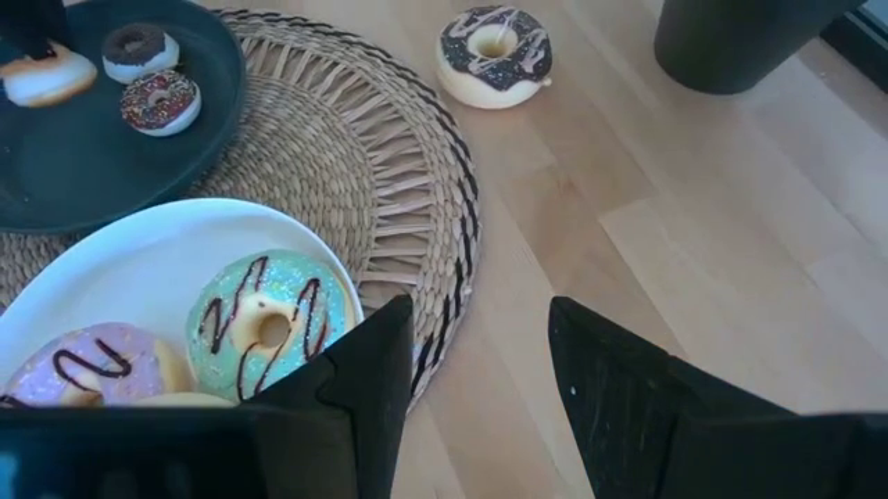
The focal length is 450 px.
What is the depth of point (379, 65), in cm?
33.2
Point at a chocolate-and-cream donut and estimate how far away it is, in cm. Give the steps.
Location: (494, 47)
Edges: (437, 57), (551, 57)
Span in the image = 551 - 437 = 114 px
Actual span ≈ 7.7 cm
Distance = focal length * actual span / span in the image = 450 * 7.7 / 114 = 30.4 cm
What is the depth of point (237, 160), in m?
0.298
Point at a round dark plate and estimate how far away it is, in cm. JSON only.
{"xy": [88, 171], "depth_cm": 28.9}
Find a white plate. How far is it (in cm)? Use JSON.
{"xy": [131, 276], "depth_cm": 25.6}
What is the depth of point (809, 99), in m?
0.315
